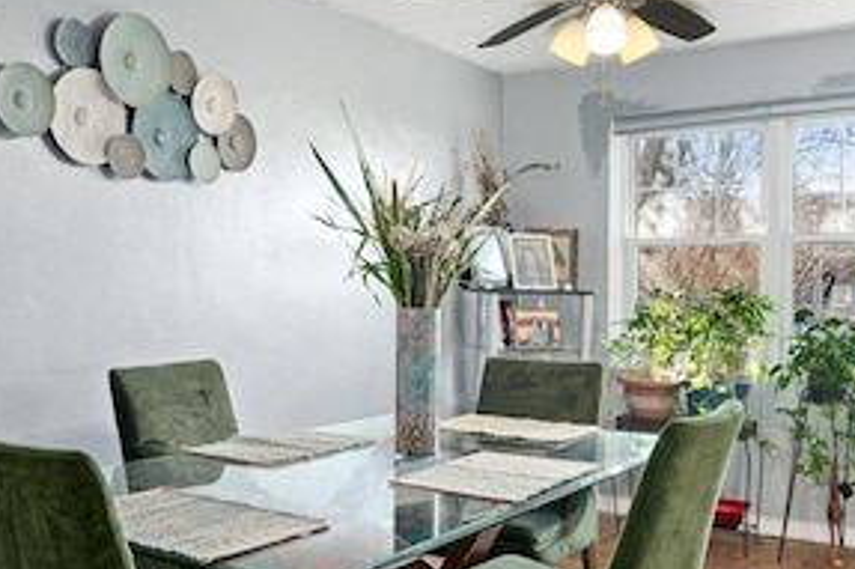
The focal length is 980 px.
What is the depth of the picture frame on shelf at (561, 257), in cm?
503.1
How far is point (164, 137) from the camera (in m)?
3.27
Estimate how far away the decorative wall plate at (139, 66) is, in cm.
313.9
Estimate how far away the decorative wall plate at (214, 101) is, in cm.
343.2
